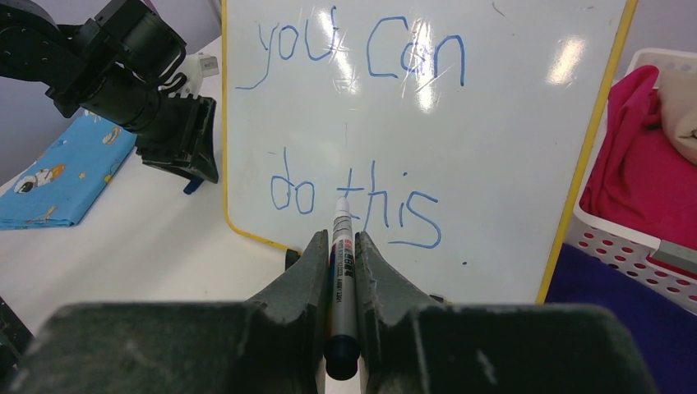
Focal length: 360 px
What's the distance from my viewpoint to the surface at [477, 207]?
29.0 cm
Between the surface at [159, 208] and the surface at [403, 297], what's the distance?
51.3 cm
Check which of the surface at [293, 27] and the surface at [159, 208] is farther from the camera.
the surface at [159, 208]
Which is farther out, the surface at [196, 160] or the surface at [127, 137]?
the surface at [127, 137]
